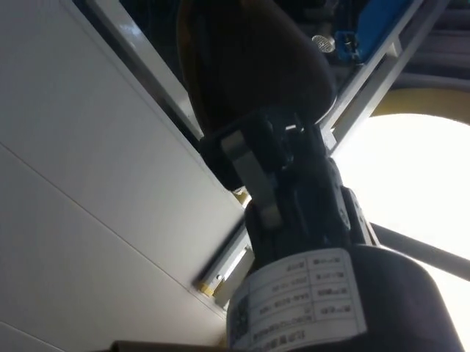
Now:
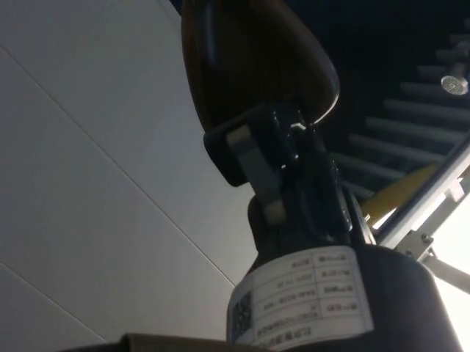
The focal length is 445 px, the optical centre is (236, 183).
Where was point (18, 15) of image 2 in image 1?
out of view
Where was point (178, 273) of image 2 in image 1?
[80, 247]
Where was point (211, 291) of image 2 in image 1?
[116, 260]
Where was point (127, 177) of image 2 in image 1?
[12, 155]
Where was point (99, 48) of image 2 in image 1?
out of view
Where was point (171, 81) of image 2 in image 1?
[49, 49]
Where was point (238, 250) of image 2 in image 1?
[139, 217]
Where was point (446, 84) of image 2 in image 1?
[316, 42]
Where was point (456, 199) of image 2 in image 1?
[330, 148]
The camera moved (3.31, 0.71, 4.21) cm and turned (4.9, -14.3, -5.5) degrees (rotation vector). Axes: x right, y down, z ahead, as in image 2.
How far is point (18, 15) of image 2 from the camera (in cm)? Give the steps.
Same point in image 1: out of view, so can't triangulate
Depth by eye ≈ 104.9 cm
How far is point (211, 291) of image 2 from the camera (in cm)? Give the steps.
Same point in image 1: (116, 260)
Lens distortion: small
Corrected for the turn = (116, 260) rotated by (-4.9, 14.3, 5.5) degrees = (220, 290)
Shift in x = 220 - 211 = 9 px, too small to triangulate
Depth by eye ≈ 153.1 cm
